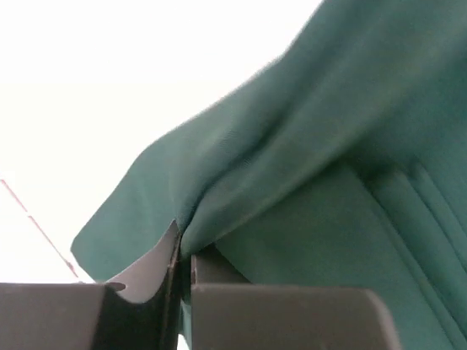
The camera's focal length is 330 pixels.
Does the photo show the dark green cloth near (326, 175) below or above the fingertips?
above
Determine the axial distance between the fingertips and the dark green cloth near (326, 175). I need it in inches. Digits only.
0.7
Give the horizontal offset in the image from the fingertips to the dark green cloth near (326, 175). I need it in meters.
0.061 right
